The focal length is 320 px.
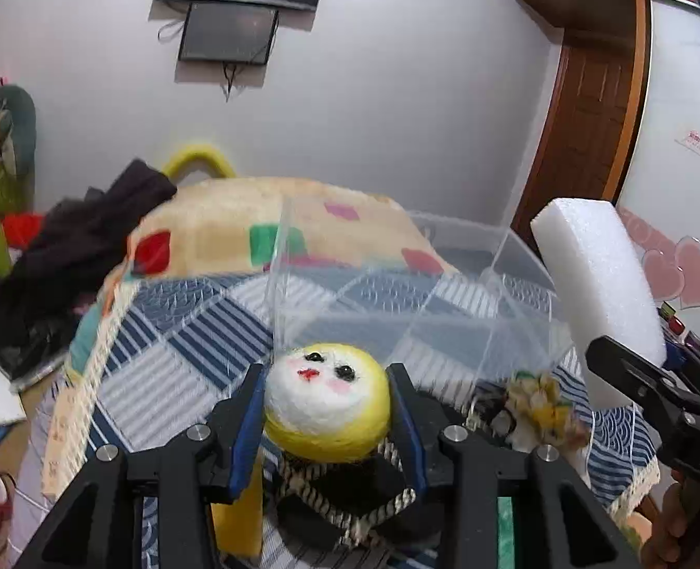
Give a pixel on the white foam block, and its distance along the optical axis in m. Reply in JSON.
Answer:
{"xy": [598, 289], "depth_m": 0.121}

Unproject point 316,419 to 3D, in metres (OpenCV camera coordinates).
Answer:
(-0.010, 0.042, 0.092)

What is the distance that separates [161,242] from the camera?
49.4 centimetres

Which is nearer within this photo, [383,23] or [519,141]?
[383,23]

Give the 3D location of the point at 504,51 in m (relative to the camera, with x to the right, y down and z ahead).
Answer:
(1.013, -1.486, 1.457)

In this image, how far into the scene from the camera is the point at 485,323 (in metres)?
0.198

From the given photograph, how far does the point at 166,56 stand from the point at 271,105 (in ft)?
1.855

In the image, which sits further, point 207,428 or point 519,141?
point 519,141

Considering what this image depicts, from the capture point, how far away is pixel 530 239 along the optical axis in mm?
2015

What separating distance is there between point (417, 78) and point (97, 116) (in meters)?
1.607

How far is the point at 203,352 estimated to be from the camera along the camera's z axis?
0.218 meters

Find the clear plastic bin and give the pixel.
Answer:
[411,300]

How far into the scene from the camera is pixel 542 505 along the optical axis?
49 mm

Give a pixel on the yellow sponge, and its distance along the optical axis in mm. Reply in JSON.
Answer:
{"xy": [238, 520], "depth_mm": 104}

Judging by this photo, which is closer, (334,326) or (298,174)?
(334,326)

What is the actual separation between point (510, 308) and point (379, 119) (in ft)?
4.881

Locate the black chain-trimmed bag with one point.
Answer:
(354, 497)

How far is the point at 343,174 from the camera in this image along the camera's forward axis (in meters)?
1.628

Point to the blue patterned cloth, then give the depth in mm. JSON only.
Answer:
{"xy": [162, 372], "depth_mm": 195}

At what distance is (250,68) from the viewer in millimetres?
1146

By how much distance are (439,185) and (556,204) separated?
1.896 metres

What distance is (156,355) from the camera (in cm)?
20.5
